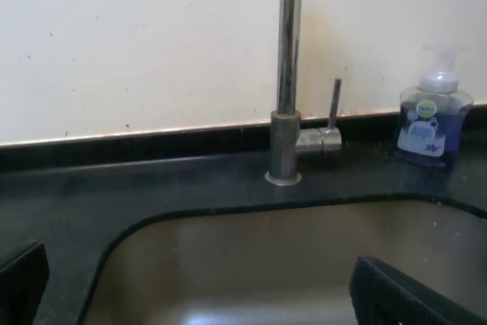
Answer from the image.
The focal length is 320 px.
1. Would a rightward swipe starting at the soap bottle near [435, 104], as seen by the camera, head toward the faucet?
No
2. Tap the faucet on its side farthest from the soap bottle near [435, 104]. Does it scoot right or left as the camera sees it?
Right
